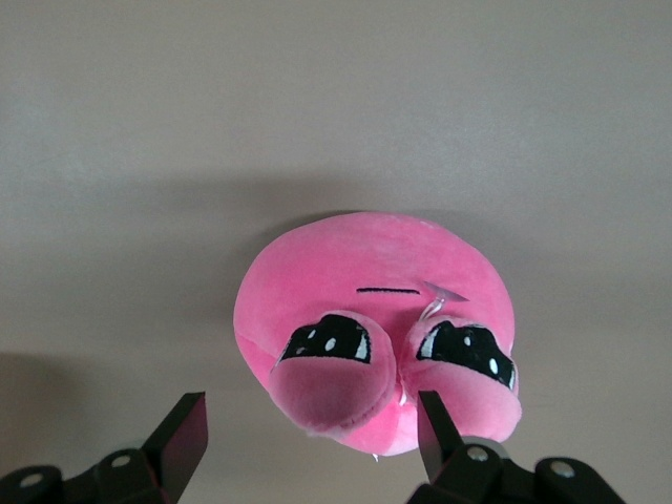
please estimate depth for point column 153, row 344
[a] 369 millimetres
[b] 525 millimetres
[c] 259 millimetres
[a]
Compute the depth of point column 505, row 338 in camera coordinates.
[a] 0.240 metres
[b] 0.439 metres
[a]
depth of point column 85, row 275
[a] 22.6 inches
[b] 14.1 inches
[b]
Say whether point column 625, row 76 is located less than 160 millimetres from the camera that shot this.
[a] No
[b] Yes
[a]
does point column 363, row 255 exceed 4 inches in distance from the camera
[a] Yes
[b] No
[a]
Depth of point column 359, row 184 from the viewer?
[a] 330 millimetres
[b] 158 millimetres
[a]
